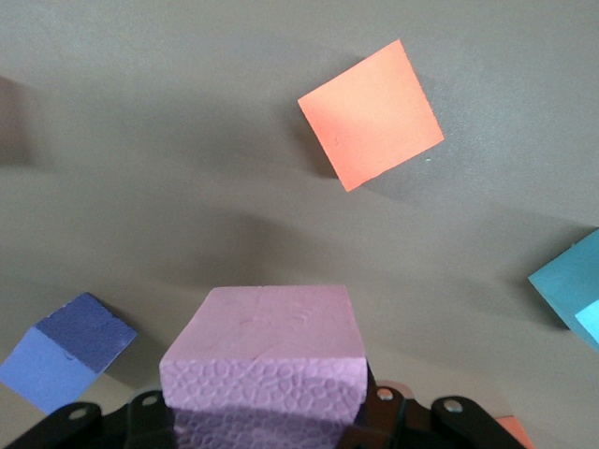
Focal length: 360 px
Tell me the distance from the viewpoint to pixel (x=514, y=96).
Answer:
240 mm
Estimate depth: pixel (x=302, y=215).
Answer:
275 mm
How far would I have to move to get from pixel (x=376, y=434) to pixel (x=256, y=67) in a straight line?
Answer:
234 mm
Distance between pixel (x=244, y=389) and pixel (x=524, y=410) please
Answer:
299 mm
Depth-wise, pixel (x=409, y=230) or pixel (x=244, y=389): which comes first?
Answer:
pixel (x=244, y=389)
